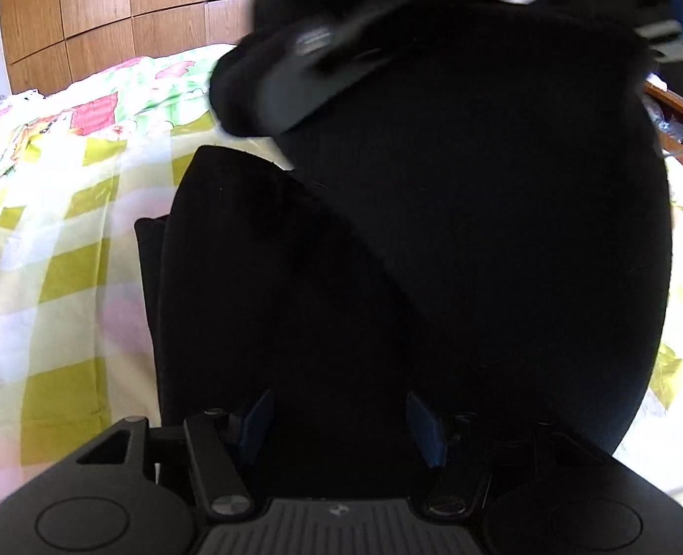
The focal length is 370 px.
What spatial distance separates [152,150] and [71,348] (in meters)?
0.256

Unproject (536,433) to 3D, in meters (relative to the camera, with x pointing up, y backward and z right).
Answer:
(-0.040, -0.081, 0.052)

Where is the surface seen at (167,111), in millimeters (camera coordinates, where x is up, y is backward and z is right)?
(224, -411, -227)

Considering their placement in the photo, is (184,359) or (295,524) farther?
(184,359)

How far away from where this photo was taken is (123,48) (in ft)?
4.836

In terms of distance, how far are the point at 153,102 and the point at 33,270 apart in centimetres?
32.8

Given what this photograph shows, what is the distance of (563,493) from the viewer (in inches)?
2.08

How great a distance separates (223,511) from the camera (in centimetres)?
5.3

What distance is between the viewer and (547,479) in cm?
5.8

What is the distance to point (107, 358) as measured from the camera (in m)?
0.162

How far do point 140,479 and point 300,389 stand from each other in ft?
0.280

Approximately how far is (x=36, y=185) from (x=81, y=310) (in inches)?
8.82

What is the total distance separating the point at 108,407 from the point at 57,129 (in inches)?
18.86

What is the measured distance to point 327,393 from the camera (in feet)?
0.457

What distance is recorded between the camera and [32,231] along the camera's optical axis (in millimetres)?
236

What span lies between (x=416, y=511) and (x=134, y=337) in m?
0.174

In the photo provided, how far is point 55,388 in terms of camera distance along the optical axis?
5.59 inches

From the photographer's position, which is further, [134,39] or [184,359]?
[134,39]

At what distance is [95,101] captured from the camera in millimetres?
419

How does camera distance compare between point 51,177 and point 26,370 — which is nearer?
point 26,370

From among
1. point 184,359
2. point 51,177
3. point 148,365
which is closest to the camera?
point 184,359

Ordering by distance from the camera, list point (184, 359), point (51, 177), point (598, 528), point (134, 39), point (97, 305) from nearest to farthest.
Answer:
1. point (598, 528)
2. point (184, 359)
3. point (97, 305)
4. point (51, 177)
5. point (134, 39)

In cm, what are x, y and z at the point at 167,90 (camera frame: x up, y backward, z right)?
(27.9, -44.3, -25.1)
